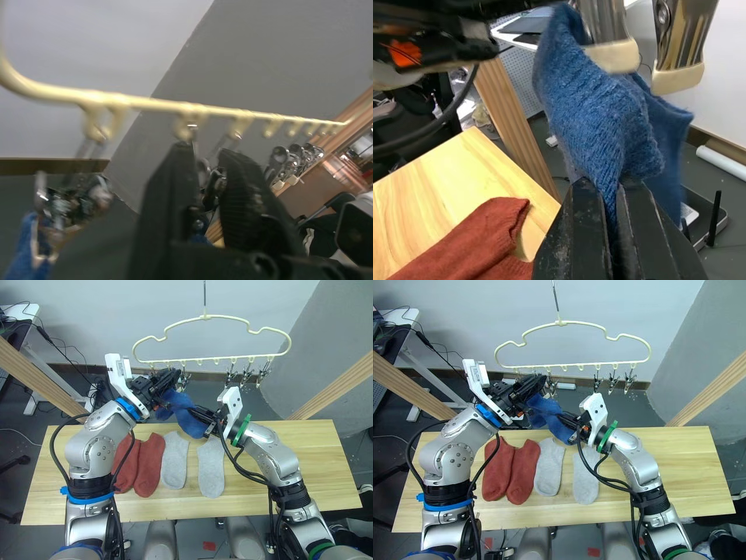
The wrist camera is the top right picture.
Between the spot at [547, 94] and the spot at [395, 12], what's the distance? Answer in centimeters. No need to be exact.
approximately 5 cm
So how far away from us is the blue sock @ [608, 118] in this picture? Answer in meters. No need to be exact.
approximately 0.09 m
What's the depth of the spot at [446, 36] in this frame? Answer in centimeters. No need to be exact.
approximately 12 cm
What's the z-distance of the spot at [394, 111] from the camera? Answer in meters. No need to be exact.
approximately 0.98 m
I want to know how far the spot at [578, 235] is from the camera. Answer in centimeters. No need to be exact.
approximately 7 cm
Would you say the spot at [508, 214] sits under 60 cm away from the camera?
yes
